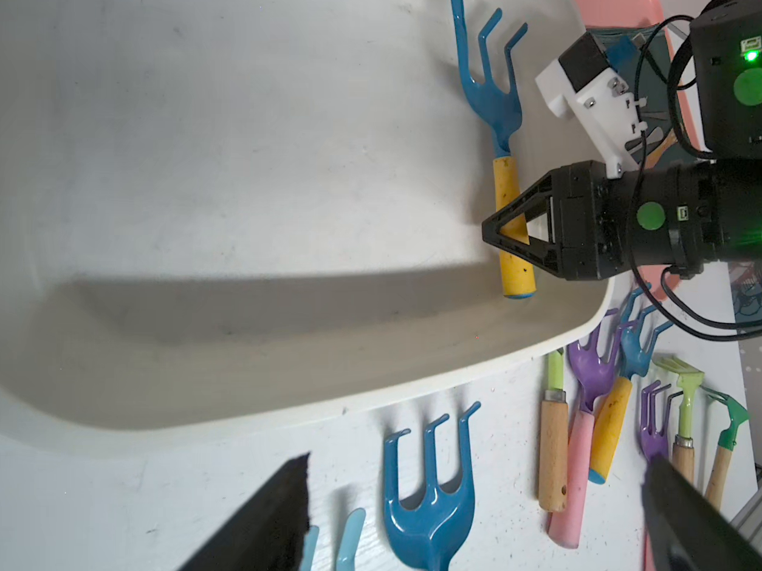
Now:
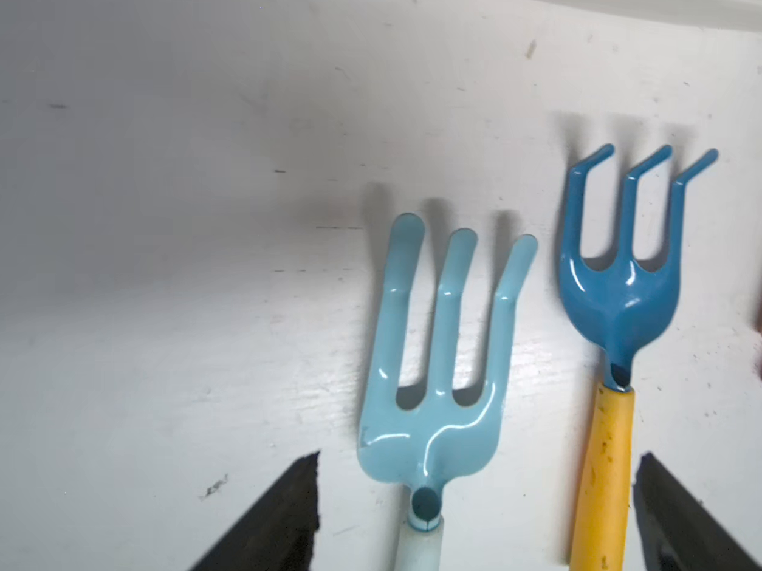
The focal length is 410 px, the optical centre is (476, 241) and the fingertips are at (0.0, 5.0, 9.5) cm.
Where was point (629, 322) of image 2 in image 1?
[442, 538]
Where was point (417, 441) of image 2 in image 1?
out of view
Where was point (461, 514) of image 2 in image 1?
out of view
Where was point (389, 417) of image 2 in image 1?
out of view
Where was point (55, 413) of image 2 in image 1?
out of view
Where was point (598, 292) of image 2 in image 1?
[415, 525]
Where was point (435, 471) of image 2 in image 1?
out of view
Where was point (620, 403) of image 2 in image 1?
out of view
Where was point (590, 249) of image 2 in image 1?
[406, 491]
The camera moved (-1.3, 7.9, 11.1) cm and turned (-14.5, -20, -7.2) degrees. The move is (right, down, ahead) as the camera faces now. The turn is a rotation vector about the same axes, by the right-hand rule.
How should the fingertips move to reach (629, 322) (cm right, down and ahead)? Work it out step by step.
In image 1: (442, 538)
Lens distortion: small, but non-square pixels can throw off triangulation
Estimated depth: about 20.0 cm
Right of the camera: about 7.5 cm
Down from the camera: about 3.7 cm
Offset = (right, down, depth) - fingertips = (7.5, 3.7, 20.0) - (0.0, 5.0, 9.5) = (7.5, -1.3, 10.5) cm
Would closing now pinch that exact spot? no
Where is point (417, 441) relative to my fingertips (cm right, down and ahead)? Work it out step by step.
In image 1: out of view, so can't triangulate
Estimated depth: about 17.3 cm
Right of the camera: about -2.5 cm
Down from the camera: about 7.9 cm
Offset = (right, down, depth) - fingertips = (-2.5, 7.9, 17.3) - (0.0, 5.0, 9.5) = (-2.5, 2.9, 7.8) cm
Would closing now pinch that exact spot? no
